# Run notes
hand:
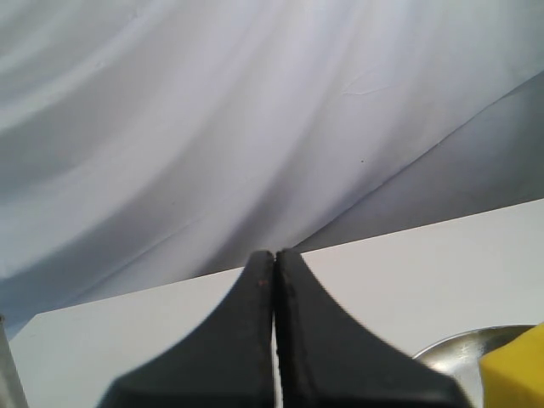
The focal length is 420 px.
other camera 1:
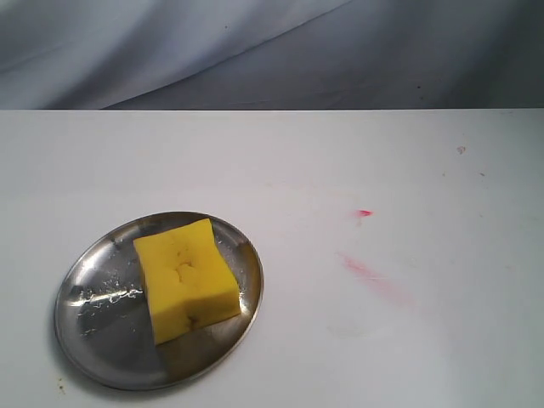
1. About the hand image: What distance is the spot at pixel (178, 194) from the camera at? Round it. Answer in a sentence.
Along the camera's viewing axis, the spot at pixel (178, 194) is 71 centimeters out.
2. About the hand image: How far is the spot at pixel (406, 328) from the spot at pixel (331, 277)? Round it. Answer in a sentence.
The distance of the spot at pixel (406, 328) from the spot at pixel (331, 277) is about 12 centimeters.
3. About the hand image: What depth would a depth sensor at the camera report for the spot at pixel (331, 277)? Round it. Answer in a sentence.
The spot at pixel (331, 277) has a depth from the camera of 46 centimeters.
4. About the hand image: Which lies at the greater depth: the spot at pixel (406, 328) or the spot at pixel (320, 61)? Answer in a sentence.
Measured from the camera, the farther of the spot at pixel (406, 328) and the spot at pixel (320, 61) is the spot at pixel (320, 61).
